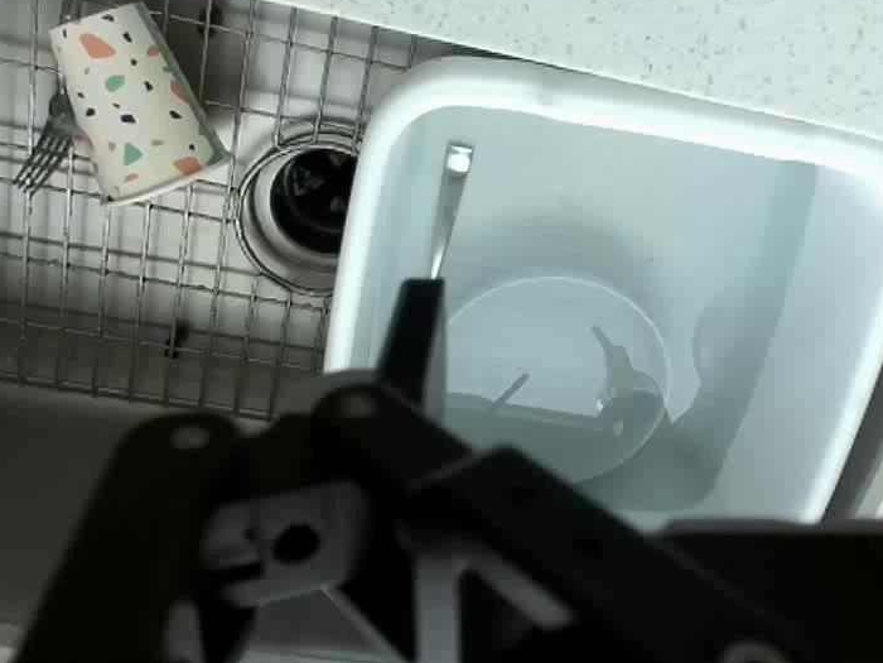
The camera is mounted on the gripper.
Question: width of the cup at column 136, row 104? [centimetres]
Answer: roughly 7.1 cm

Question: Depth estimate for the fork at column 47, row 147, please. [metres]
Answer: The depth is 0.649 m.

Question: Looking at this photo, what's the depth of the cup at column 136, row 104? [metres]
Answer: The camera is 0.561 m from the cup at column 136, row 104.

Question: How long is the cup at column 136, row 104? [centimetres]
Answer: 11.3 cm, roughly.

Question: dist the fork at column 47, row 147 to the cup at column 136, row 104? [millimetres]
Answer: About 134 mm apart.

